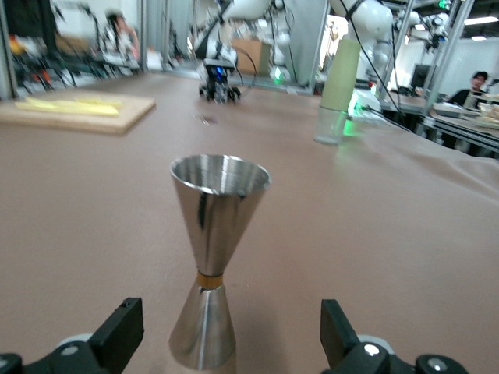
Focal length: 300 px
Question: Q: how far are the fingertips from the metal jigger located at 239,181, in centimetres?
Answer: about 6.7 centimetres

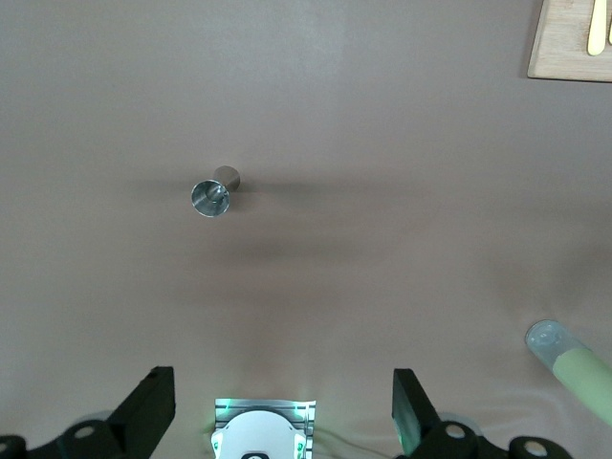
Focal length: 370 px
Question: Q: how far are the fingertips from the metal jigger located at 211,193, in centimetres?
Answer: about 34.8 centimetres

